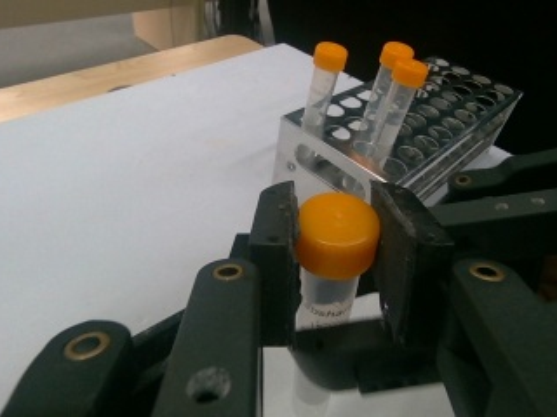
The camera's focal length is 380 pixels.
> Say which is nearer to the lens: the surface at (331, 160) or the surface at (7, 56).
the surface at (331, 160)
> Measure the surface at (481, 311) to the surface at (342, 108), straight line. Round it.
25 centimeters
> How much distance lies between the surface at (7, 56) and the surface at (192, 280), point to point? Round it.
212 centimeters
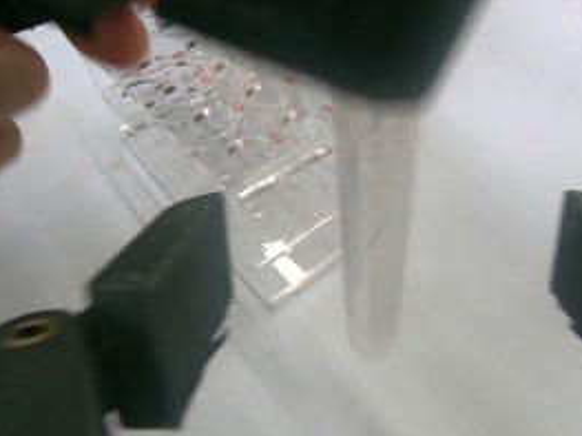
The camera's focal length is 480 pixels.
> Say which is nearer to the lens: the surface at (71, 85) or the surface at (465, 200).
the surface at (465, 200)
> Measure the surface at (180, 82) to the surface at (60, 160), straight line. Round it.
12 centimeters
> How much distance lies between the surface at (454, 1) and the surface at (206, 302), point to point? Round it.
6 centimeters
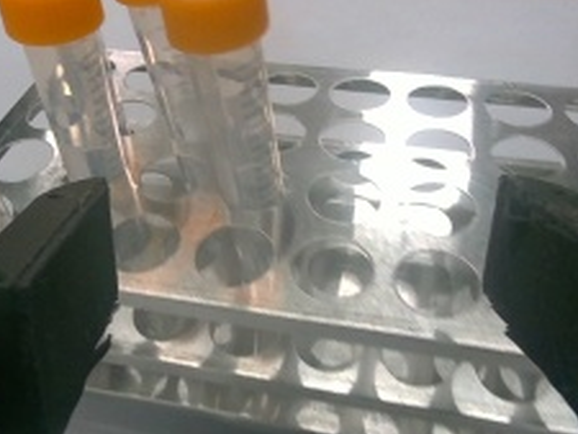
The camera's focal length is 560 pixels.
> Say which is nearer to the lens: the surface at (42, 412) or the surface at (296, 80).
the surface at (42, 412)
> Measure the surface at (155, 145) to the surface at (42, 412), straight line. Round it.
10 centimeters
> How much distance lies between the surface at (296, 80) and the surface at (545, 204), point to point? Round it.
11 centimeters
